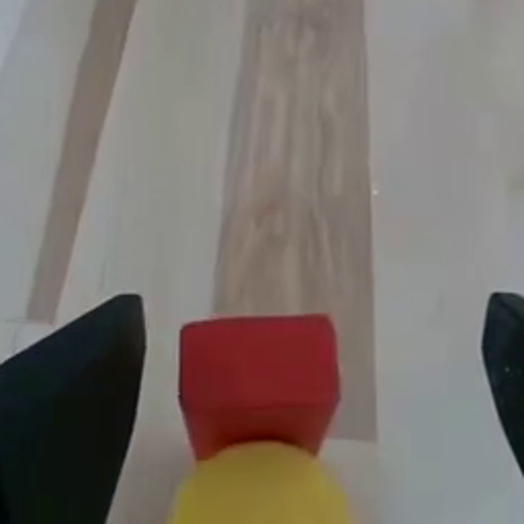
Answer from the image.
- What's the minimum gripper opening that fits around the red block near (256, 367)?
A. 0.024 m
B. 0.012 m
C. 0.006 m
D. 0.003 m
- A
- Camera distance of the red block near (256, 367)?
A. 0.179 m
B. 0.101 m
- B
